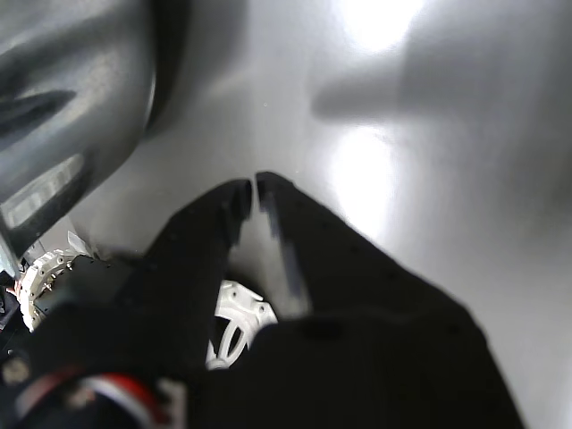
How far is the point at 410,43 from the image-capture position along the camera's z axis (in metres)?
0.101

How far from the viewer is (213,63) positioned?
0.145 metres

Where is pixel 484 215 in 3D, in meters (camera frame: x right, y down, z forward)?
(0.072, 0.000, 0.118)

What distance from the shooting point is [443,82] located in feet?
0.335

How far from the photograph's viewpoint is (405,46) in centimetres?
10.2

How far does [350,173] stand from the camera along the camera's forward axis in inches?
5.61

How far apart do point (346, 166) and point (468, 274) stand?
0.065 m

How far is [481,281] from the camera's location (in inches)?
5.26

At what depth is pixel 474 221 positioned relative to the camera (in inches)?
4.81

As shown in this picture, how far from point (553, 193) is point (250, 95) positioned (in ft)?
0.389

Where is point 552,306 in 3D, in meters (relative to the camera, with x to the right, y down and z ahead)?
(0.111, 0.036, 0.117)

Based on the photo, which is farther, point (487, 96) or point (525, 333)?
point (525, 333)

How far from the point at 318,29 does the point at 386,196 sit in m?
0.065

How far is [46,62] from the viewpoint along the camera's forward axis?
0.091 m

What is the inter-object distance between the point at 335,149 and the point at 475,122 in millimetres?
54

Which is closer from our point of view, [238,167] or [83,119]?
[83,119]

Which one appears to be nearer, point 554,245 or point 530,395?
point 554,245

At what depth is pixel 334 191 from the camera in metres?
0.151

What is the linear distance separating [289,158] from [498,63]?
92 mm

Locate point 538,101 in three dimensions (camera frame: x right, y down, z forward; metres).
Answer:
(0.077, -0.034, 0.086)

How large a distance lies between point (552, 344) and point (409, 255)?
0.279ft
